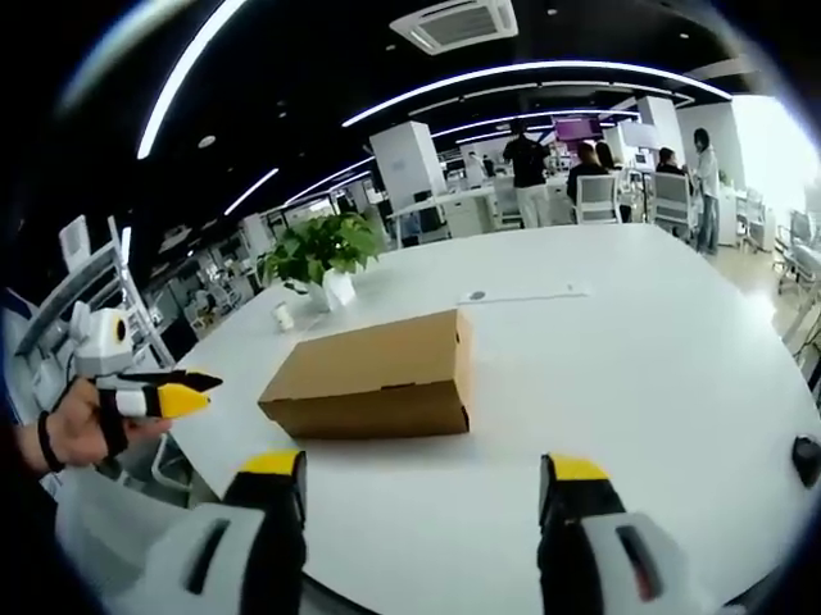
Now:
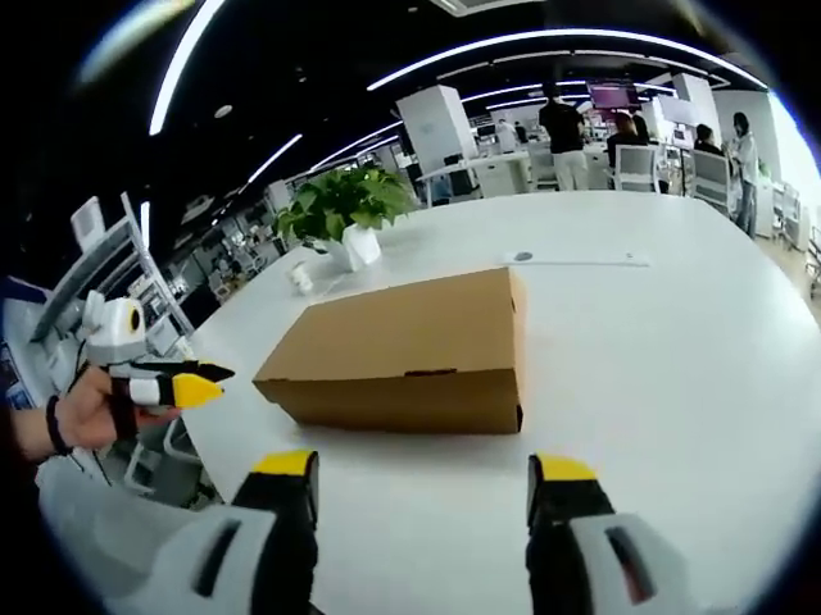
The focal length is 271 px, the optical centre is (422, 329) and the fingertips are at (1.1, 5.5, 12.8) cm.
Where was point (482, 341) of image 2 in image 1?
[434, 364]
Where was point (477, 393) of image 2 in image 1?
[430, 402]
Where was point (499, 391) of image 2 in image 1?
[447, 399]
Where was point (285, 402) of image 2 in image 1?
[283, 419]
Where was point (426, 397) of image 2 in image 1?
[392, 407]
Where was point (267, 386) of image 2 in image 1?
[270, 406]
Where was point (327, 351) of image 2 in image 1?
[320, 377]
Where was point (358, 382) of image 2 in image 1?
[345, 397]
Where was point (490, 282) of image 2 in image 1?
[443, 321]
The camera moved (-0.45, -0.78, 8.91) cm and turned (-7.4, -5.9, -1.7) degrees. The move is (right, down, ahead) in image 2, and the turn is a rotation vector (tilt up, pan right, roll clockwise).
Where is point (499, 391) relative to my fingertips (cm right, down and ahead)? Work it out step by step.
Match in image 1: (447, 399)
Lens distortion: small
With the camera's turn undone = (447, 399) rotated by (7.4, 5.9, 1.7) degrees = (473, 364)
Disparity in y = 364 − 391 = -27 px
Pixels from centre = 364 − 329 = 35 px
Depth = (focal length × move down − pixels from centre × move ahead) / disparity = (271 × (-0.78) − 35 × 8.91) / (-27) = (-211.38 − 311.85) / (-27) = -523.23 / (-27) = 19.4 cm
Right of the camera ≈ 5.8 cm
Down from the camera ≈ 4.7 cm
From the fingertips = (right, down, depth) − fingertips = (5.8, 4.7, 19.4) − (1.1, 5.5, 12.8) = (4.7, -0.8, 6.6) cm
Between the fingers? no
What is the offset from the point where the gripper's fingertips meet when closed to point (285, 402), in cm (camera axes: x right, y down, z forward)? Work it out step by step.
Match in image 1: (283, 419)
Lens distortion: too large to triangulate
Depth ≈ 29.2 cm
Right of the camera ≈ -16.6 cm
Down from the camera ≈ 9.0 cm
From the fingertips = (right, down, depth) − fingertips = (-16.6, 9.0, 29.2) − (1.1, 5.5, 12.8) = (-17.7, 3.5, 16.4) cm
Between the fingers? no
